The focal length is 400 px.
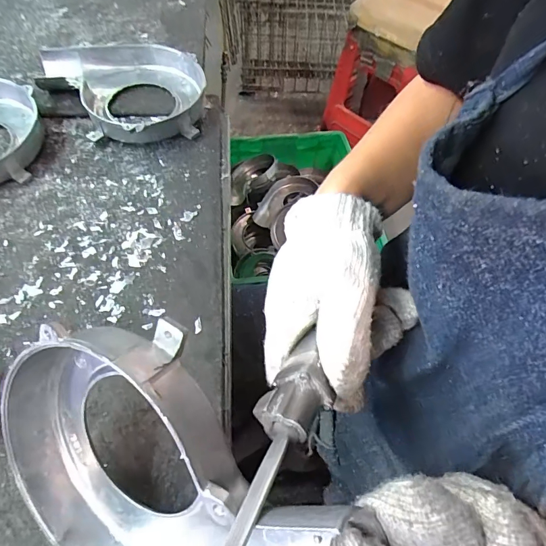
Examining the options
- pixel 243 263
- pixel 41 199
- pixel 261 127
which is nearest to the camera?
pixel 41 199

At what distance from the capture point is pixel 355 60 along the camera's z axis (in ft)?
3.781

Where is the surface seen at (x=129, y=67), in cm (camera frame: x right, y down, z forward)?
(-18.2, -26.1, 50.1)

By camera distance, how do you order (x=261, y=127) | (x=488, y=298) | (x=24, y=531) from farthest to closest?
(x=261, y=127)
(x=24, y=531)
(x=488, y=298)

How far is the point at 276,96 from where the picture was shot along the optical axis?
1.551 meters

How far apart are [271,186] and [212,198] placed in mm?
748

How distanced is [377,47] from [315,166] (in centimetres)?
36.2

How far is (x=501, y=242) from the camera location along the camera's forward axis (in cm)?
15.4

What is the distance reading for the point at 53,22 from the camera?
563 millimetres

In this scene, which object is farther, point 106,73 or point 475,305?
point 106,73

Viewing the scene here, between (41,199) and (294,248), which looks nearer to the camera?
(294,248)

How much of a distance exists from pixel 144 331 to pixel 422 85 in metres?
0.296

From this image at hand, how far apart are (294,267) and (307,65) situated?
1395 mm

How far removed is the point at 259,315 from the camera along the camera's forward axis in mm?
447

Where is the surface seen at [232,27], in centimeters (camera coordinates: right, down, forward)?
(-13.4, -80.4, 129.5)

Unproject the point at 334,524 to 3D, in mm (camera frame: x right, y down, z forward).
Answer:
(21, 87, 136)

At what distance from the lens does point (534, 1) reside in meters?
0.184

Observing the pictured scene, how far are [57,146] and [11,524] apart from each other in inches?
14.40

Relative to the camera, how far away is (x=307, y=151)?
1206 mm

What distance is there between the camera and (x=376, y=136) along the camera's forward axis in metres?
0.302

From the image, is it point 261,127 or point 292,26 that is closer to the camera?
point 292,26

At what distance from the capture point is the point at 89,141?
447 mm

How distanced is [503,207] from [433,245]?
0.118 ft
